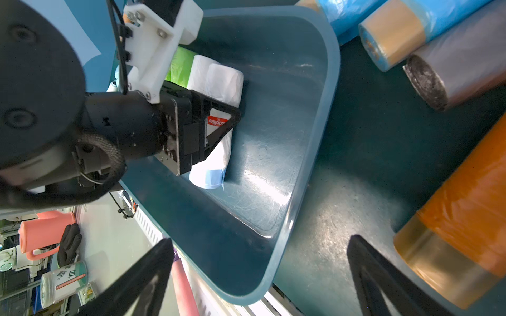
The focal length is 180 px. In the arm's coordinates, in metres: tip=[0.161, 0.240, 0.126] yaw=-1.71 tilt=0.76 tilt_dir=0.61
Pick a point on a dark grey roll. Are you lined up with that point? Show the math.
Dark grey roll: pixel (456, 67)
Where the gripper would land, going straight down: (292, 227)
Gap right in the picture ≈ 0.098 m
Gap up in the picture ≈ 0.103 m
Picture right, in the arm's axes = (cos(yaw), sin(yaw)) = (cos(-1.71), sin(-1.71)) = (-0.139, -0.990)
Picture up, in the arm's axes = (-sin(yaw), cos(yaw)) = (0.990, -0.139)
Move = gap right · picture right + gap up · picture up = 0.098 · (-0.139, -0.990) + 0.103 · (0.990, -0.139) = (0.088, -0.111) m
Target = tip + move = (0.161, 0.240) + (0.088, -0.111) = (0.249, 0.129) m
Length of the move = √(0.088² + (-0.111)²) = 0.142 m
Lined up (within 0.02 m)? 0.142 ≥ 0.02, so no
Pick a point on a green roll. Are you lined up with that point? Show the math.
Green roll: pixel (178, 75)
Where the gripper would land, going straight down: (292, 227)
Gap right in the picture ≈ -0.183 m
Gap up in the picture ≈ 0.165 m
Picture right, in the arm's axes = (cos(yaw), sin(yaw)) = (cos(-1.71), sin(-1.71)) = (-0.139, -0.990)
Picture up, in the arm's axes = (-sin(yaw), cos(yaw)) = (0.990, -0.139)
Move = gap right · picture right + gap up · picture up = -0.183 · (-0.139, -0.990) + 0.165 · (0.990, -0.139) = (0.189, 0.158) m
Target = tip + move = (0.161, 0.240) + (0.189, 0.158) = (0.350, 0.398) m
Length of the move = √(0.189² + 0.158²) = 0.246 m
Lined up (within 0.02 m)? 0.246 ≥ 0.02, so no
